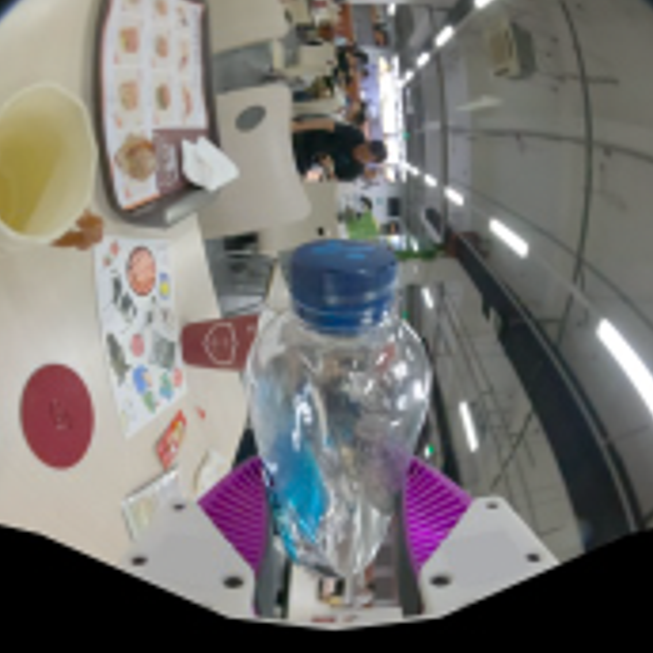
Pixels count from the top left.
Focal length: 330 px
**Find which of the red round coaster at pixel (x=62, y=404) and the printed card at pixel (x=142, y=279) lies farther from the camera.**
printed card

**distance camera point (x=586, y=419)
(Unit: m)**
2.65

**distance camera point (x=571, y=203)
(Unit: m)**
2.91

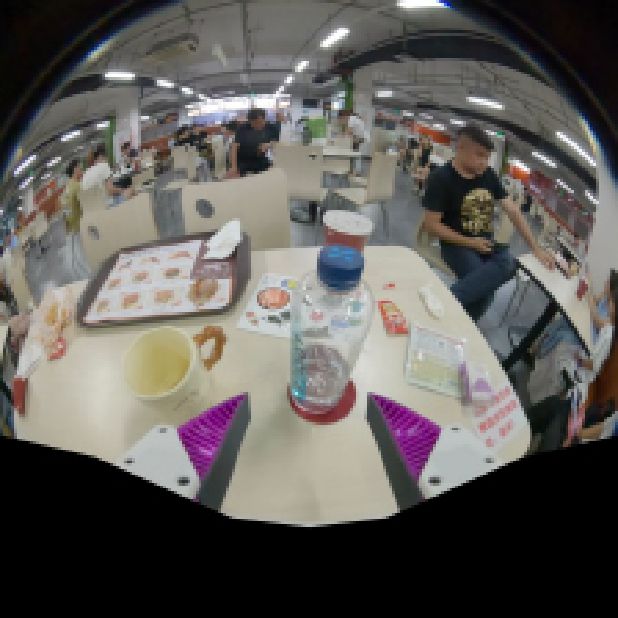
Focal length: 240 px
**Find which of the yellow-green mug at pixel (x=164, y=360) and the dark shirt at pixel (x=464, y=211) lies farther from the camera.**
dark shirt

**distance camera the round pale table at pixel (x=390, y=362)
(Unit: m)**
0.35

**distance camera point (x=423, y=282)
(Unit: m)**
0.50

